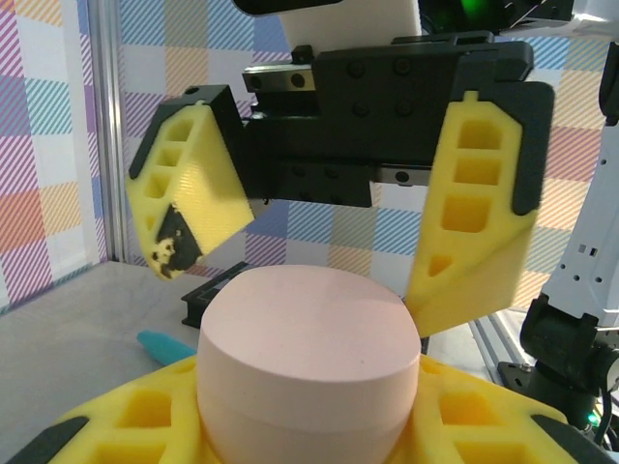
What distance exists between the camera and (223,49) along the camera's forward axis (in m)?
0.70

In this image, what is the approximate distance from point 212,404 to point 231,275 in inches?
23.99

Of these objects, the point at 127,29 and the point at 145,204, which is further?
the point at 127,29

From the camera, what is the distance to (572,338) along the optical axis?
375 mm

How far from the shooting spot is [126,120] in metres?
0.78

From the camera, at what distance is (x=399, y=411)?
6.3 centimetres

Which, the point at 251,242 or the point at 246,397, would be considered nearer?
the point at 246,397

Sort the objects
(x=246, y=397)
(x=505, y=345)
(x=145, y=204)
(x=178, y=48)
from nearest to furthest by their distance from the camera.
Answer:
1. (x=246, y=397)
2. (x=145, y=204)
3. (x=505, y=345)
4. (x=178, y=48)

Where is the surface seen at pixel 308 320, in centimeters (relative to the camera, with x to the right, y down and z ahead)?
(0.1, 1.6, 7.2)

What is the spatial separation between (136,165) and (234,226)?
0.148 feet

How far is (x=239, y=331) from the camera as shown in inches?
2.58

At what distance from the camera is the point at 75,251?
743mm

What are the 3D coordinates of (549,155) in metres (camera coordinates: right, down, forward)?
(0.429, -0.136, 0.656)

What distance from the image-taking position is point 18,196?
0.60 m

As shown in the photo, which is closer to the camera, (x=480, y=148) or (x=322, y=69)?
(x=480, y=148)

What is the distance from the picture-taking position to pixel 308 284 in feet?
0.28

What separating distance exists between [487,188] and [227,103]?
0.334ft

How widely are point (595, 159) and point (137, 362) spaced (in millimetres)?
787

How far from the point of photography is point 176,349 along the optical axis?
18.37 inches

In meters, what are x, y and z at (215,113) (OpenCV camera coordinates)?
(-0.033, -0.045, 0.142)

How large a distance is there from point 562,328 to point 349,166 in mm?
356

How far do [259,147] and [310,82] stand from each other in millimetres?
39

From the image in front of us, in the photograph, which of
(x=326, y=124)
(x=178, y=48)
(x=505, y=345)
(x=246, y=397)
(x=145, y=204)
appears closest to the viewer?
(x=246, y=397)
